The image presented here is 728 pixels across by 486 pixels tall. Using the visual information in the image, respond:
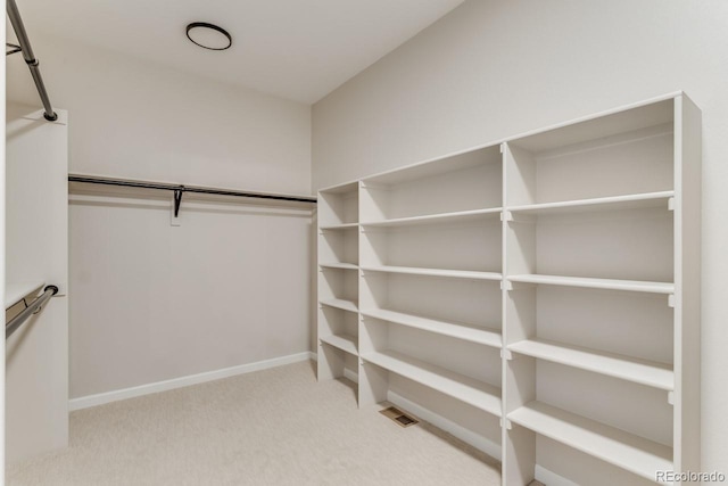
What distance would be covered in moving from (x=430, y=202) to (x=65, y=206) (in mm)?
2222

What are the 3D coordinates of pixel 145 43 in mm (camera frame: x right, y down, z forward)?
(-1605, -1459, 2633)

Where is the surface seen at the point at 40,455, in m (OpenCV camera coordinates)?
(-1.82, 1.20, 2.02)

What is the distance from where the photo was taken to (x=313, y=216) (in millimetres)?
3699

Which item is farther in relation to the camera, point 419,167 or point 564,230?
point 419,167

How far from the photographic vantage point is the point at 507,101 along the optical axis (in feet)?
6.45

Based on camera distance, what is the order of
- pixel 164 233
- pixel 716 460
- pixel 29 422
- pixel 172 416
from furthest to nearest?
pixel 164 233 → pixel 172 416 → pixel 29 422 → pixel 716 460

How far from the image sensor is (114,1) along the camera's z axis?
2184mm

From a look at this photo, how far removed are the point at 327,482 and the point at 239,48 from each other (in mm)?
2886

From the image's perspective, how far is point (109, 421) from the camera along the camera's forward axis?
7.84 feet

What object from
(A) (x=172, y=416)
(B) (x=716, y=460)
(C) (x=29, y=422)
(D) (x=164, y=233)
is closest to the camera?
(B) (x=716, y=460)

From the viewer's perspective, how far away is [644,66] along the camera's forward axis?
1474 millimetres

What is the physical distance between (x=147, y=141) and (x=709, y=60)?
133 inches

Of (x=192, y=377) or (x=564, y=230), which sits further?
(x=192, y=377)

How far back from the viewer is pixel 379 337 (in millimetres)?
2717

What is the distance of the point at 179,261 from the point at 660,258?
3137 millimetres

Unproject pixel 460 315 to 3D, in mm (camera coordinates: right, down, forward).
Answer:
(596, 452, 2229)

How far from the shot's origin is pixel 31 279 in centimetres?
203

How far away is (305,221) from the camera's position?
12.0ft

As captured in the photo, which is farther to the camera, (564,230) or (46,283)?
(46,283)

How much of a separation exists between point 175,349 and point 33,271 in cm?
122

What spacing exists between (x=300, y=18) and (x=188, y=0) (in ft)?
2.21

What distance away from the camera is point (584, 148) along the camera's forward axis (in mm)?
1660
